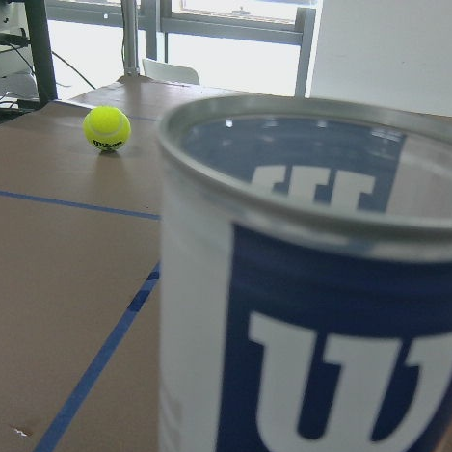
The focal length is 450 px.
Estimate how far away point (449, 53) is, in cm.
214.0
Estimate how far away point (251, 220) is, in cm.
11.1
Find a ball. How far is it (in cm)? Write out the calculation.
Location: (105, 124)
Endpoints: (90, 111), (122, 144)
Size in the image = √((122 − 90)² + (144 − 111)²) = 46 px
Actual size ≈ 6.5 cm
Depth = focal length × actual size ÷ size in the image = 450 × 6.5 ÷ 46 = 63.6 cm
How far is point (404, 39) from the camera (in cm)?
213.7
